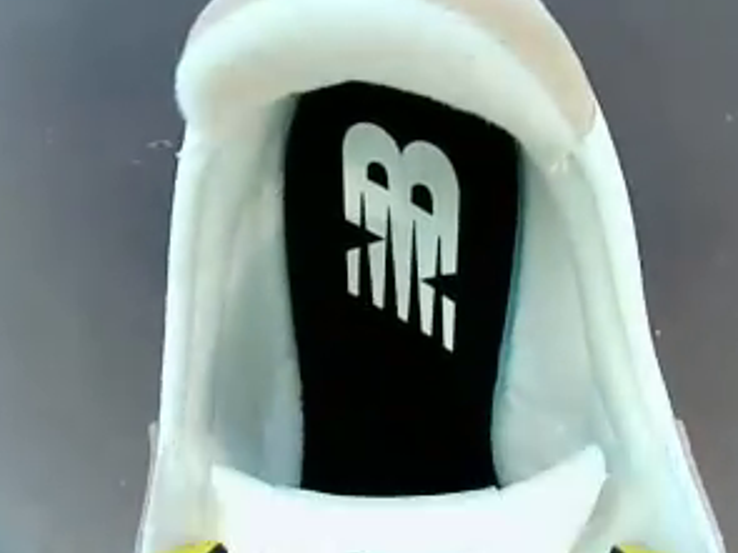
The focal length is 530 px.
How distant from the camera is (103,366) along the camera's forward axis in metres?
0.207

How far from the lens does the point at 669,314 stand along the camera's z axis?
16.4cm

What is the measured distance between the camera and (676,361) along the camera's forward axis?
0.167m

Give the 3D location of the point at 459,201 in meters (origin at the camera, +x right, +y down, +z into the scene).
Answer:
(0.021, -0.018, 0.122)

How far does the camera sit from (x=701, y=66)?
0.143 meters

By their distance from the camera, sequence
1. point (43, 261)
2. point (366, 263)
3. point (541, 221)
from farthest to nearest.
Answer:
point (43, 261) > point (366, 263) > point (541, 221)

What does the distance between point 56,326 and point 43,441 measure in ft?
0.229

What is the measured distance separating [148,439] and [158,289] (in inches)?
2.78

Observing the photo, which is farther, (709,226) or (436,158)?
(709,226)

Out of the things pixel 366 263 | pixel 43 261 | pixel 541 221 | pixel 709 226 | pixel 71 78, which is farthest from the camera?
pixel 43 261

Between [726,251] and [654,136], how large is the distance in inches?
1.92

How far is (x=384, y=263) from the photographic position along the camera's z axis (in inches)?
5.18

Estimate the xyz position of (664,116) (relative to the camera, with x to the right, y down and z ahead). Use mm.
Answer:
(95, -56, 150)

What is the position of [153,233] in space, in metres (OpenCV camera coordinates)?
(-0.081, -0.018, 0.189)

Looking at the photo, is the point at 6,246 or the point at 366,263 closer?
the point at 366,263

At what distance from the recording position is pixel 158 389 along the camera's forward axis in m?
0.205

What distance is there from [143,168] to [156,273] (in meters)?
0.040

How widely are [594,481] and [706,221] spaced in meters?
0.113

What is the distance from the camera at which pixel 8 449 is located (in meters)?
0.235

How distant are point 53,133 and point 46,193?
1.00 inches

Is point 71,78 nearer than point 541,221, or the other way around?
point 541,221

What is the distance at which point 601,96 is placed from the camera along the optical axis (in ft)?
0.501

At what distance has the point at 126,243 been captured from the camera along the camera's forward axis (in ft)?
0.629
